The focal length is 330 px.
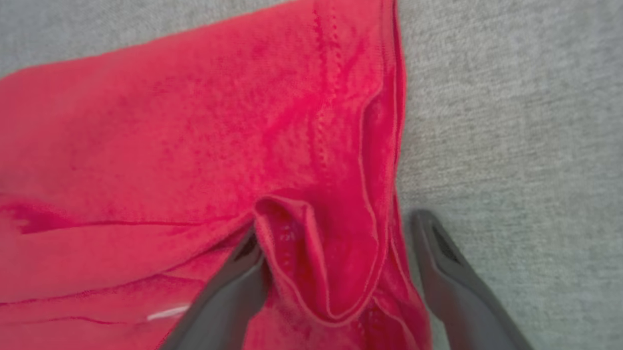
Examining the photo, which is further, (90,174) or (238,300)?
(90,174)

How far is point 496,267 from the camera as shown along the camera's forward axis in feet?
0.28

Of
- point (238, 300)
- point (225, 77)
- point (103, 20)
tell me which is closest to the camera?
point (238, 300)

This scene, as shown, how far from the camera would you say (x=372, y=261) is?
89 millimetres

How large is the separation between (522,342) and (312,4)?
0.09 meters

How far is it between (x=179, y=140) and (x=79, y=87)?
0.145 ft

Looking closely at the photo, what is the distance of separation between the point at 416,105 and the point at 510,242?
4.5 cm

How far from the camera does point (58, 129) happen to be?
116 millimetres

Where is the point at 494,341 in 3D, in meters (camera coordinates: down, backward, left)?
(0.033, -0.060, -0.036)

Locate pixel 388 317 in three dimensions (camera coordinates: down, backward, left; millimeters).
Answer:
(42, -93, -23)

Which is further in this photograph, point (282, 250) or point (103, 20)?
point (103, 20)

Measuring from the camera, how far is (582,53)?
0.244 feet

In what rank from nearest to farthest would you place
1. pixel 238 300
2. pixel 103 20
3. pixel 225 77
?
1. pixel 238 300
2. pixel 225 77
3. pixel 103 20

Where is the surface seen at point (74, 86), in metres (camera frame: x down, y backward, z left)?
(-0.032, -0.121, 0.085)

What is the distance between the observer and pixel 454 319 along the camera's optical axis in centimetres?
7.0

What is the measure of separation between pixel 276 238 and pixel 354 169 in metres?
0.03

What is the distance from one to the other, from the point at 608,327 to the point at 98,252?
0.16 meters

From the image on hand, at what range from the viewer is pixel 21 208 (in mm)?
133

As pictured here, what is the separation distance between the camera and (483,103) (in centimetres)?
8.3

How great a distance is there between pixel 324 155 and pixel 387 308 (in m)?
0.05

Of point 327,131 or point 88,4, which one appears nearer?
point 327,131

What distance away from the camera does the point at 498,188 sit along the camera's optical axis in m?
0.08

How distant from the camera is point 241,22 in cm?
9.8
